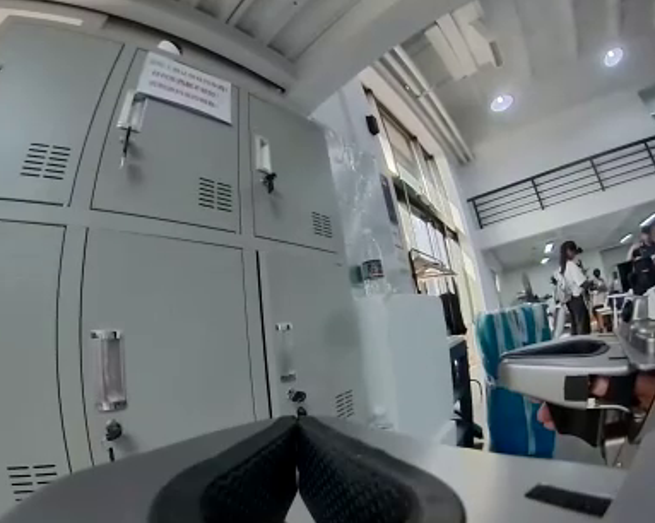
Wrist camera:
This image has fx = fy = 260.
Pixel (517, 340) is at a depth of 1.26m.
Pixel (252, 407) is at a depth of 0.38m.
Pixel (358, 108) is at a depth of 2.36m.
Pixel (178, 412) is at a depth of 0.29m.
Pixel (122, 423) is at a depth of 0.23m.
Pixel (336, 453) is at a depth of 0.07m.
